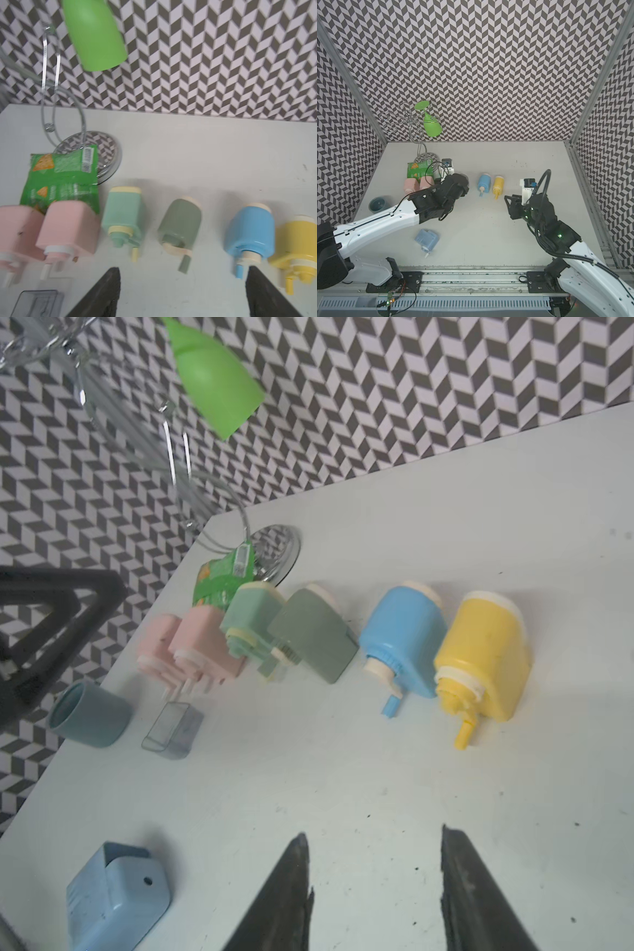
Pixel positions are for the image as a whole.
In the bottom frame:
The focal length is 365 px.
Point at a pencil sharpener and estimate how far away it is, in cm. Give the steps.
Location: (118, 897)
Endpoints: (66, 897), (172, 897)
Apparent size = 172 - 66 = 106 px
Physical size: about 9.0 cm
Depth = focal length * physical size / apparent size = 365 * 9.0 / 106 = 31.0 cm
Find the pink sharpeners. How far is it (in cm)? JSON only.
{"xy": [199, 642], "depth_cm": 45.7}
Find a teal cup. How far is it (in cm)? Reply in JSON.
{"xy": [91, 714], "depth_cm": 49.0}
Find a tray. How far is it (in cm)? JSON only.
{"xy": [173, 730], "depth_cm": 44.6}
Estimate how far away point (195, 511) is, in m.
0.777
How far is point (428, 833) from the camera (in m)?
0.269
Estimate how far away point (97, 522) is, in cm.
72.6
